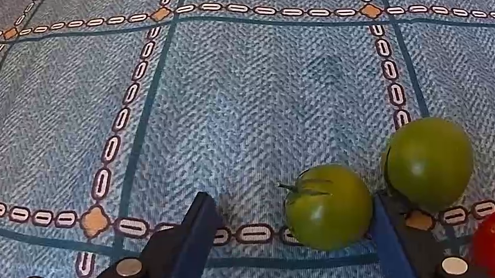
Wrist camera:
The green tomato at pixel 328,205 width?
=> around 0.028 m
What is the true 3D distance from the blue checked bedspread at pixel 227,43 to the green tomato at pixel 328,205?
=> around 0.108 m
